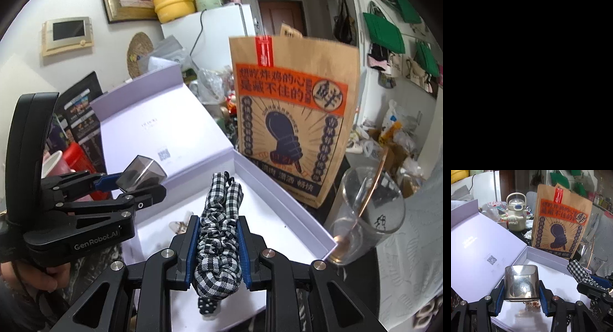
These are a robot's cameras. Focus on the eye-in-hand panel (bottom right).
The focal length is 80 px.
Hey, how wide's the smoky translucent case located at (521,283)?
4.1 centimetres

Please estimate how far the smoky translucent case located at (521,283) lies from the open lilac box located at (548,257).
17.6 centimetres

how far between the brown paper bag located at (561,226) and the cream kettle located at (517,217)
21.3 centimetres

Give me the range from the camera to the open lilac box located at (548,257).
24.4 centimetres

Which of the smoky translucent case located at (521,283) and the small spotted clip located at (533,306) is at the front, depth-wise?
The smoky translucent case

